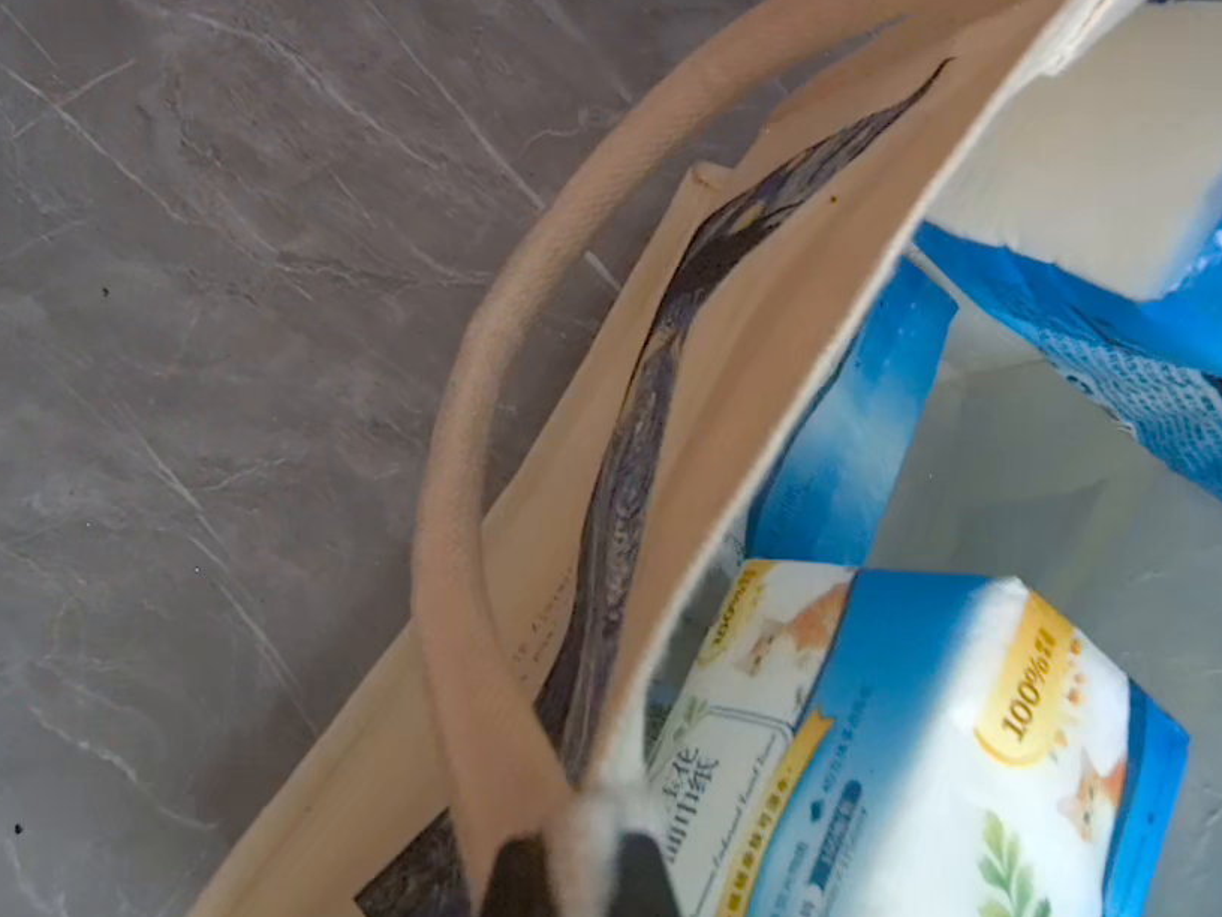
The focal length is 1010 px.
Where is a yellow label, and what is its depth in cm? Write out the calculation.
Pixel: (1019, 728)
Endpoints: (1006, 764), (1063, 619)
Size in the image = √((1063 - 1006)² + (764 - 619)²) = 156 px
Real size ≈ 3.0 cm
Distance from the camera = focal length × real size / size in the image = 1010 × 3.0 / 156 = 19.4 cm
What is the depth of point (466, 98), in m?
0.491
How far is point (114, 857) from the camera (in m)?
0.376
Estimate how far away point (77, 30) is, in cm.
48.5
